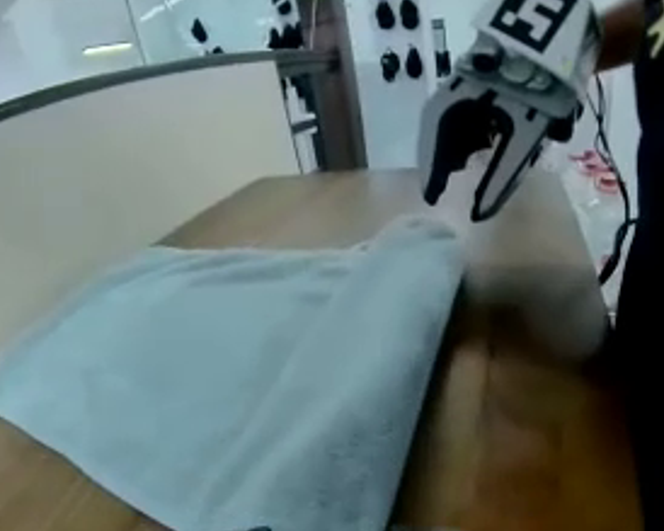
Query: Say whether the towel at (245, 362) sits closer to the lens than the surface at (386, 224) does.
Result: Yes.
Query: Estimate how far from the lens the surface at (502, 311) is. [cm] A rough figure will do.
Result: 27 cm.
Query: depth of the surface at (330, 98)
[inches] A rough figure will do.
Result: 53 in.
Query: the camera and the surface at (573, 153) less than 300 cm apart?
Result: Yes.
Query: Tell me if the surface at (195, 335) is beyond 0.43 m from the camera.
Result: No.
